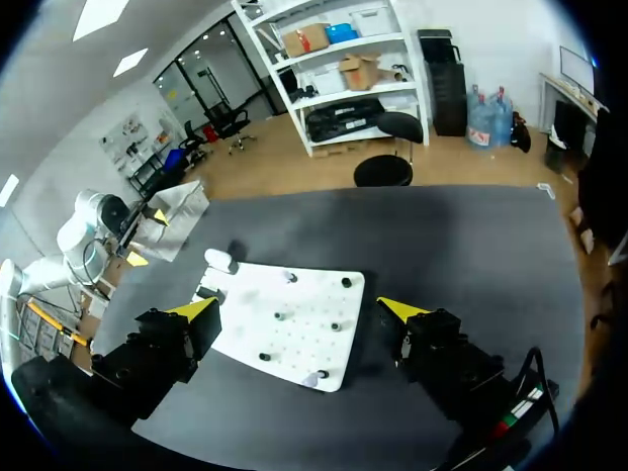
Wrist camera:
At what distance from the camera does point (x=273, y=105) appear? 3.486 m
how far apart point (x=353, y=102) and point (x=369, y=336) 2.147 m
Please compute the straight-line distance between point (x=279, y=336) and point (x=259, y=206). 0.306 m
